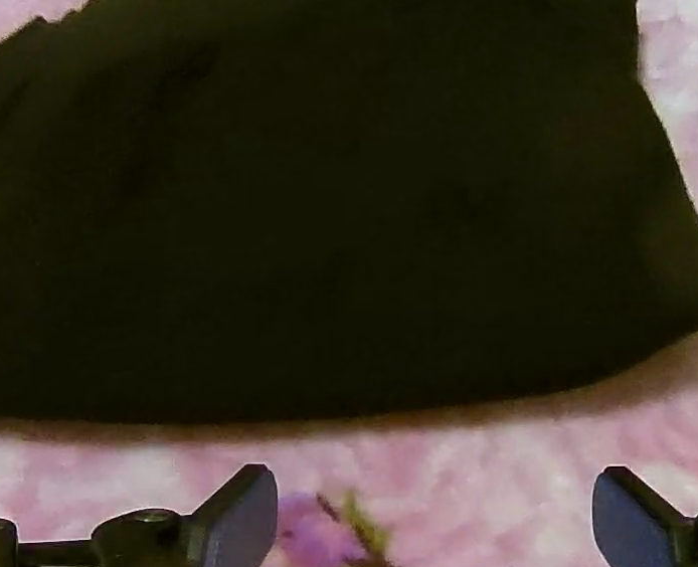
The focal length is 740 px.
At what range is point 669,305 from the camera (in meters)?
0.234

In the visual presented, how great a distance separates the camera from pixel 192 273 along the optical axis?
0.298 meters

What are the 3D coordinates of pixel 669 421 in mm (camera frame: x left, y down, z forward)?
(-105, 46, 228)

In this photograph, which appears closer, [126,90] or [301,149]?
[301,149]

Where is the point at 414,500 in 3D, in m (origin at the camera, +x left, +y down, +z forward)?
(-0.021, 0.071, 0.238)

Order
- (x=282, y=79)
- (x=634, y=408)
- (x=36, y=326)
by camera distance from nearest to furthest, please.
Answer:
1. (x=634, y=408)
2. (x=36, y=326)
3. (x=282, y=79)

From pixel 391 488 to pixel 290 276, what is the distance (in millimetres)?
90

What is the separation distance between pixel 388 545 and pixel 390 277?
0.319 ft

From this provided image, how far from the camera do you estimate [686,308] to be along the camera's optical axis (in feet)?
0.754

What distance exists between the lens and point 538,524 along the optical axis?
0.222m

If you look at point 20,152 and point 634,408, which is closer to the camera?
point 634,408

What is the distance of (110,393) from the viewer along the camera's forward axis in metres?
0.275

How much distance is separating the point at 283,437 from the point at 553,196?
136 mm

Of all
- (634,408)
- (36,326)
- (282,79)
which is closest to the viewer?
(634,408)

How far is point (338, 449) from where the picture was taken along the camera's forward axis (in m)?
0.256

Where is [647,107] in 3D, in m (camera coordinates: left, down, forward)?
(-0.122, -0.074, 0.288)

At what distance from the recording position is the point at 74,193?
0.345 m

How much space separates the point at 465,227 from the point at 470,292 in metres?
0.030

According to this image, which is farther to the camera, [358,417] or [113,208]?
[113,208]

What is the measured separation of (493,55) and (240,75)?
0.125 meters

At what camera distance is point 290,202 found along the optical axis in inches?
12.13

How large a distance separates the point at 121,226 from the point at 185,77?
0.321 ft

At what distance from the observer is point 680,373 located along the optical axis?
0.236m
